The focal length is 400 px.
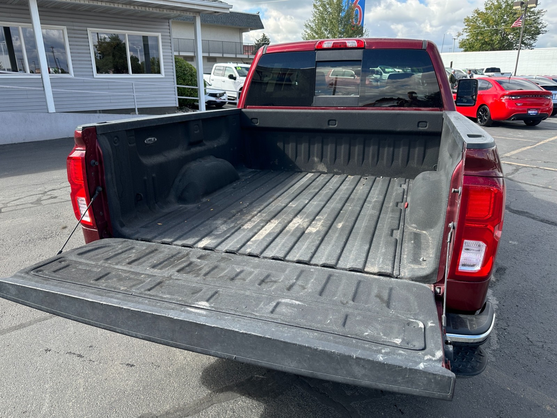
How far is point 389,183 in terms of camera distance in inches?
157

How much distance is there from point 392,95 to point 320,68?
80cm

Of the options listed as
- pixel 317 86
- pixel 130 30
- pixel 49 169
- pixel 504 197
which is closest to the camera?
pixel 504 197

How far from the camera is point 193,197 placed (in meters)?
3.48

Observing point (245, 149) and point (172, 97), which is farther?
point (172, 97)

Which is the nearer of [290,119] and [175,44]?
[290,119]

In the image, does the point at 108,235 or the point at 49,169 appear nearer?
the point at 108,235

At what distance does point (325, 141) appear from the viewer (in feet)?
14.1

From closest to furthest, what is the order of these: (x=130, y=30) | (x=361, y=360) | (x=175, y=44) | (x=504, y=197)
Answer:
1. (x=361, y=360)
2. (x=504, y=197)
3. (x=130, y=30)
4. (x=175, y=44)

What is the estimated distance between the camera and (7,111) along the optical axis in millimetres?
12266

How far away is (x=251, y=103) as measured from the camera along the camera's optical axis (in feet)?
14.6

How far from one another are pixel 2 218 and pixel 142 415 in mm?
4575

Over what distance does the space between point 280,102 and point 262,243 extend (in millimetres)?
2181

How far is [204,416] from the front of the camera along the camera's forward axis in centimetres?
227

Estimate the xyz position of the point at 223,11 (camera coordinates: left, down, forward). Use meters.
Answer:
(2.01, -7.25, 14.55)

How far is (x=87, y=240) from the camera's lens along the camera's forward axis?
2.73 metres

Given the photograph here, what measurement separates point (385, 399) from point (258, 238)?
1.29 m

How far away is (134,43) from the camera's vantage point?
50.1 ft

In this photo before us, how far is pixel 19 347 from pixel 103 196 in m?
1.30

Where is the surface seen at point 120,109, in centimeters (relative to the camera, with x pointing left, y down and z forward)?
(619, -388, 1553)

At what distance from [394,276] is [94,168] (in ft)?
6.43

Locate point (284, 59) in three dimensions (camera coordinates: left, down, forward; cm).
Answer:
(-7, -161, 428)

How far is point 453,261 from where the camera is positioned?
198 centimetres
